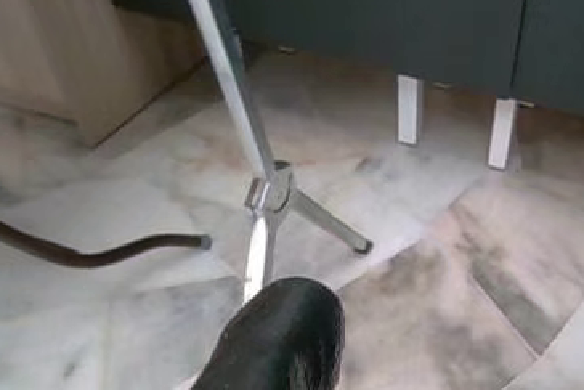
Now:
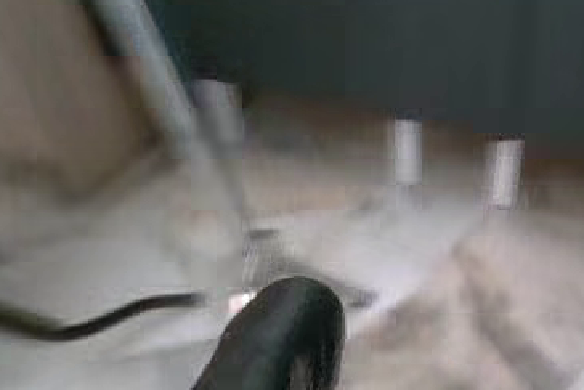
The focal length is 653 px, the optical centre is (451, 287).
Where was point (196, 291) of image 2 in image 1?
[204, 233]
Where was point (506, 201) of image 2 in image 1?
[500, 163]
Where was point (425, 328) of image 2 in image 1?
[423, 275]
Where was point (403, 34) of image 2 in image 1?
out of view
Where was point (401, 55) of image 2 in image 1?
[408, 12]
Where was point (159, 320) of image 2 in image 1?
[170, 258]
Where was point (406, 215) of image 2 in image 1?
[406, 173]
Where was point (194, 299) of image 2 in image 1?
[203, 240]
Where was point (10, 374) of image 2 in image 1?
[24, 304]
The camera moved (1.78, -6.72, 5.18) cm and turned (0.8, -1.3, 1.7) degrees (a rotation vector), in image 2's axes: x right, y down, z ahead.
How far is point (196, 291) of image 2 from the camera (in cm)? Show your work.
In image 1: (204, 233)
Lens distortion: small
Without the rotation = (204, 233) rotated by (-0.8, 1.3, -1.7) degrees = (220, 250)
Disparity in y = 250 - 291 = -41 px
Pixels from centre = 250 - 287 = -37 px
Depth = (focal length · move down - pixels from centre · move ahead) / disparity = (653 · (-6.72) - (-37) · 5.18) / (-41) = (-4388.16 - (-191.66)) / (-41) = -4196.5 / (-41) = 102.4 cm
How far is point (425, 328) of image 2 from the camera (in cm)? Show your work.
In image 1: (423, 275)
Lens distortion: small
Without the rotation = (423, 275) rotated by (-0.8, 1.3, -1.7) degrees = (438, 285)
Disparity in y = 285 - 328 = -43 px
Pixels from centre = 285 - 287 = -2 px
Depth = (focal length · move down - pixels from centre · move ahead) / disparity = (653 · (-6.72) - (-2) · 5.18) / (-43) = (-4388.16 - (-10.36)) / (-43) = -4377.8 / (-43) = 101.8 cm
